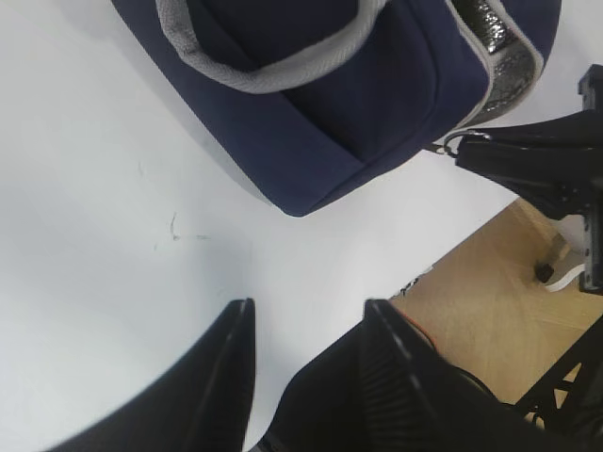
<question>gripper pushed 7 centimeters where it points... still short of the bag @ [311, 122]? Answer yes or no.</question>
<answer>Yes</answer>
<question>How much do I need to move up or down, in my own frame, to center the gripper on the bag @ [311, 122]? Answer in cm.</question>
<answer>3 centimeters up</answer>
